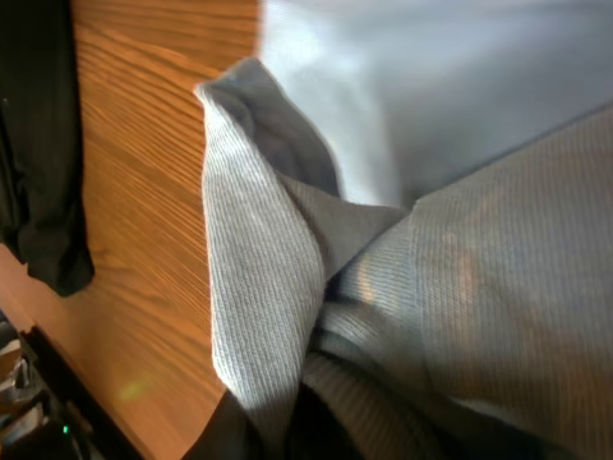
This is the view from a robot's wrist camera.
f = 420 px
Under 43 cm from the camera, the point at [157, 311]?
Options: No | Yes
Yes

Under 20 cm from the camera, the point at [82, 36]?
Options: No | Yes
No

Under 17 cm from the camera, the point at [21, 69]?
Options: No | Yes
No

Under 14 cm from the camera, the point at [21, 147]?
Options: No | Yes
No

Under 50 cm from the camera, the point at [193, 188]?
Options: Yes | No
Yes

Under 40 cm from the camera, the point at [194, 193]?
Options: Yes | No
Yes

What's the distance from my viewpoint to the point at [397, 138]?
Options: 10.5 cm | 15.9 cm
15.9 cm

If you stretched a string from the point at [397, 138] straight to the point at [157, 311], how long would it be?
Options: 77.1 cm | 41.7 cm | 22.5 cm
22.5 cm

